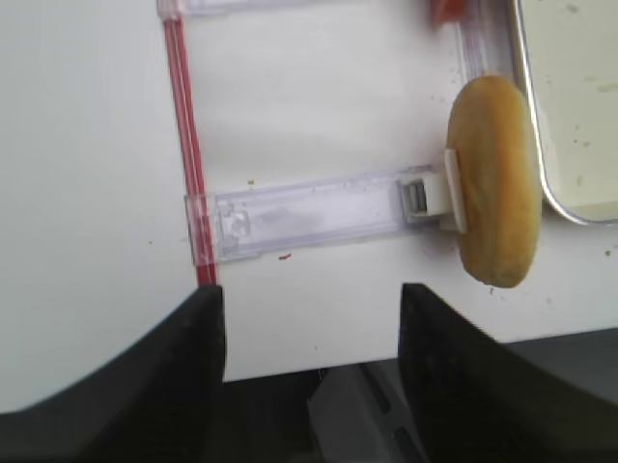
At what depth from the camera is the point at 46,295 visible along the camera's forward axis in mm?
263

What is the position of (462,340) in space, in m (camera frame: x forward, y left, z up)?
(0.087, -0.028, -0.024)

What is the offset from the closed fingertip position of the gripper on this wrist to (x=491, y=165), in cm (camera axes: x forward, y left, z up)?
(6.2, -6.9, 4.5)

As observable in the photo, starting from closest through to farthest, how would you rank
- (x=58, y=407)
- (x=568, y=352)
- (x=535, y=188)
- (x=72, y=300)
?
(x=58, y=407) < (x=535, y=188) < (x=72, y=300) < (x=568, y=352)

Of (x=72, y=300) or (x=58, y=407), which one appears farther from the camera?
(x=72, y=300)

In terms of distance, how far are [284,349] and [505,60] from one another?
20.8 centimetres

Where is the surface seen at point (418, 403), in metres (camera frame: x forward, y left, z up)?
(0.104, -0.024, -0.043)

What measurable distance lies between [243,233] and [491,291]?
0.14 meters

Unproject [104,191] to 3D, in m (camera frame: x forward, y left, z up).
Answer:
(0.265, 0.114, 0.010)

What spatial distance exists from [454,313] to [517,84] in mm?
214

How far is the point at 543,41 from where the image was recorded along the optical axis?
27.3cm

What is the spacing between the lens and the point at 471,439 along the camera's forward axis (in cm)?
7.3

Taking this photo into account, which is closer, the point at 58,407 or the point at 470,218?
the point at 58,407

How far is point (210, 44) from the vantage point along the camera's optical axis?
268 millimetres

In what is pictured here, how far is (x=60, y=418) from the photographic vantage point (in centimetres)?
6.3

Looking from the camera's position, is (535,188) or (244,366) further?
(244,366)

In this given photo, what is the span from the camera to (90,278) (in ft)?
0.87

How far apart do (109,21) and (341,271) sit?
191mm

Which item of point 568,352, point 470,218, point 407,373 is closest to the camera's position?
point 407,373

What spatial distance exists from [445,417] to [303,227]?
0.19m

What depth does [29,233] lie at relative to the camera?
0.26 m

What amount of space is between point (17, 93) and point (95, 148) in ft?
0.17

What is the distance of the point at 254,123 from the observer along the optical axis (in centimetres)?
26.8

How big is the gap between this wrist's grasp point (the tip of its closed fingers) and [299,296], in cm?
14.9

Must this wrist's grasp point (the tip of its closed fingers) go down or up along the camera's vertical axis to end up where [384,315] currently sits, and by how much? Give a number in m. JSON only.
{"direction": "down", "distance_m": 0.033}

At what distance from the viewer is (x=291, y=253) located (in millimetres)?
269

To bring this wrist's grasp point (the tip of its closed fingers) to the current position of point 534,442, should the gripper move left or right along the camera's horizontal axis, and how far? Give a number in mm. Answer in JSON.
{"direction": "right", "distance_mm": 25}
